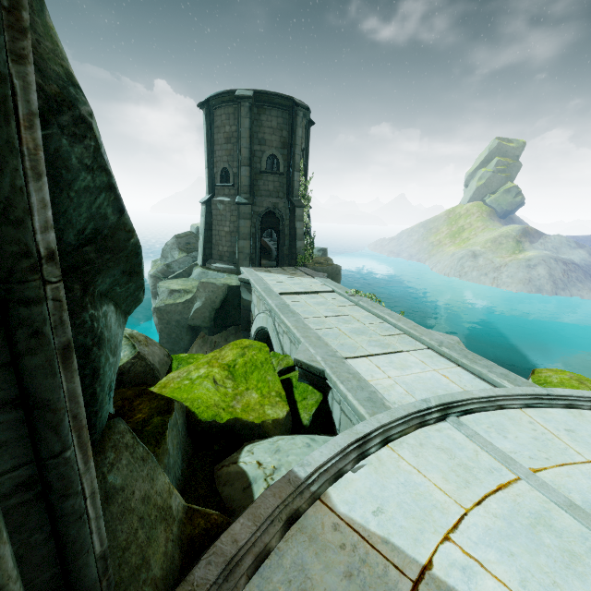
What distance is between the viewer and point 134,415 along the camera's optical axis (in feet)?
15.2

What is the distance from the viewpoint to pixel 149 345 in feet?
26.0

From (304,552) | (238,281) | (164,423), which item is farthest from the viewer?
(238,281)

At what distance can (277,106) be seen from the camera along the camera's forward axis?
16938mm

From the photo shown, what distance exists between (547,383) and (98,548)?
14085mm

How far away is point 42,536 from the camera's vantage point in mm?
1535

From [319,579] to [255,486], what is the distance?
69.9 inches

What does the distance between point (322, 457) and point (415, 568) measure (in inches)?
58.5

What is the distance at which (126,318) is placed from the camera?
3.12 metres

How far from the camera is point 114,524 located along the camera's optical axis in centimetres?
247

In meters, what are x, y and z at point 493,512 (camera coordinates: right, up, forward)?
(2.46, -2.69, 3.67)

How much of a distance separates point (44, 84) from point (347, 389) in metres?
5.74

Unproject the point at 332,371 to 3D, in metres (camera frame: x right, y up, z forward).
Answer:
(0.82, -1.67, 6.48)

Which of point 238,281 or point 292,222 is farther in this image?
point 292,222

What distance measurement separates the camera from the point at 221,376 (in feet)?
22.0

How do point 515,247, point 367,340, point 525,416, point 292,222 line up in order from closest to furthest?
point 525,416 → point 367,340 → point 292,222 → point 515,247

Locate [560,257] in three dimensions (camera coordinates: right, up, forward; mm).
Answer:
(36359, 5248, 40469)

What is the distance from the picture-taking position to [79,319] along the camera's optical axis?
2170 millimetres

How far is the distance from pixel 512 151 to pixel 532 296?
43.0 m

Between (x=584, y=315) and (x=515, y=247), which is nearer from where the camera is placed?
(x=584, y=315)

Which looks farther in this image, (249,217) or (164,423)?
(249,217)

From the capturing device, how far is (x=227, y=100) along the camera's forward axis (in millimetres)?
16688

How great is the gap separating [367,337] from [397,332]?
1.14 metres
